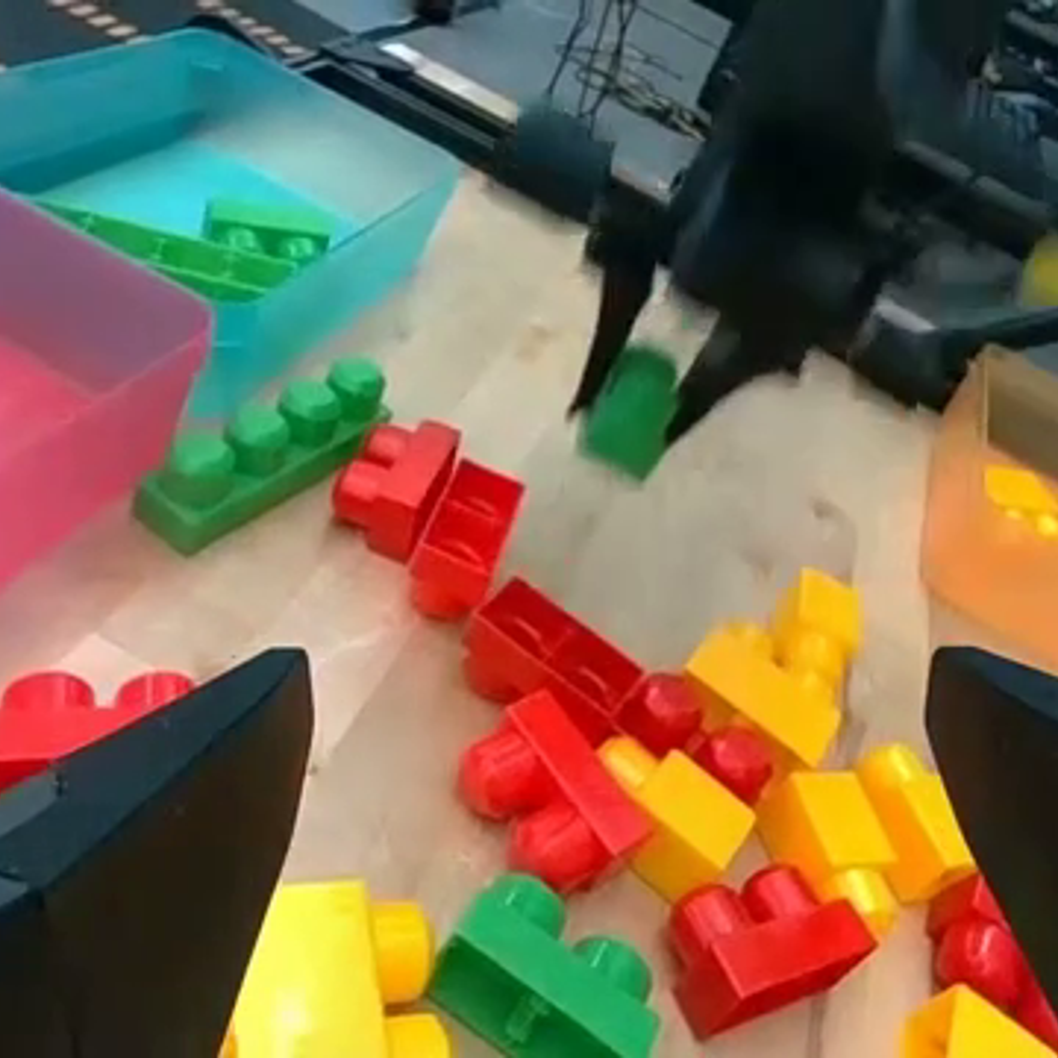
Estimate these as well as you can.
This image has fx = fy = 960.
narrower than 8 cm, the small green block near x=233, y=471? Yes
